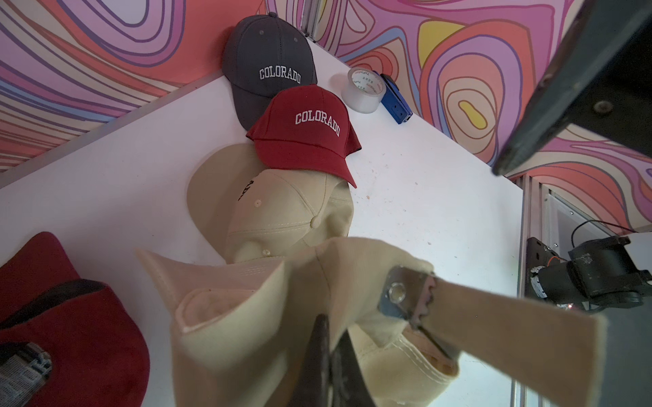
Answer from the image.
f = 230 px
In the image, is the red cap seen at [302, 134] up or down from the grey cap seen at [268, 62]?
Down.
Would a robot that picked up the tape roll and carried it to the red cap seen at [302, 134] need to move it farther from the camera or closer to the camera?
Closer.
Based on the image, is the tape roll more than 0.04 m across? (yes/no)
Yes.
